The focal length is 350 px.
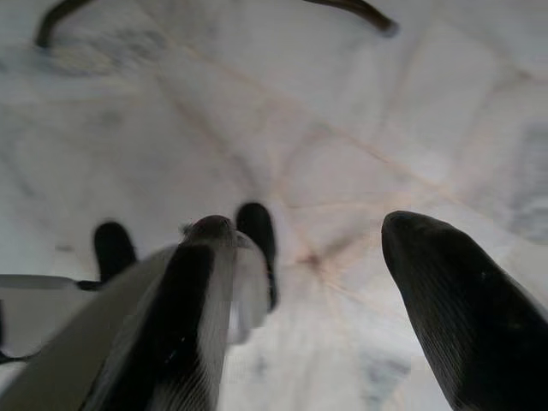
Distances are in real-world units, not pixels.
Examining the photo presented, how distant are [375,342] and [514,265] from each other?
282mm

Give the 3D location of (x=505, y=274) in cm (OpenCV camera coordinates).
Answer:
(4.3, 1.3, 6.4)

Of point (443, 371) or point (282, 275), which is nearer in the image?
point (443, 371)

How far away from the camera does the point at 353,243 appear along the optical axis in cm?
62.0

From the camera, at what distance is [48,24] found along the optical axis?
60.2 cm

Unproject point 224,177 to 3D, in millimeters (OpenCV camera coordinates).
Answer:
(-89, -45, 628)

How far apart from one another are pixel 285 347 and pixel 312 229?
0.720 feet

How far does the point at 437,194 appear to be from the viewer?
2.013ft

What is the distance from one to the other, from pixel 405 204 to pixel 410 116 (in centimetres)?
15.5

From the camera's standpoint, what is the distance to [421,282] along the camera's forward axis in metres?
0.077

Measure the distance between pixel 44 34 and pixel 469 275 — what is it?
806mm

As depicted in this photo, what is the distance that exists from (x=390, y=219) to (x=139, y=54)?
66.7 centimetres

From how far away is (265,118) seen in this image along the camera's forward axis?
621 millimetres

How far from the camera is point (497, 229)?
61.4 cm

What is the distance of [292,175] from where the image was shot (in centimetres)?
62.2

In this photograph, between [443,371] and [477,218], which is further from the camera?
[477,218]

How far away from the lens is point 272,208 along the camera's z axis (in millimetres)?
625

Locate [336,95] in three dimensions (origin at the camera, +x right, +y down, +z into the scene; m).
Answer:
(0.112, -0.191, 0.616)

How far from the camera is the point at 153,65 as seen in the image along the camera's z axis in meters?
0.633

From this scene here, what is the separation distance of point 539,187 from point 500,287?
2.297 feet

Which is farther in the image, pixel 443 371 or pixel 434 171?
pixel 434 171
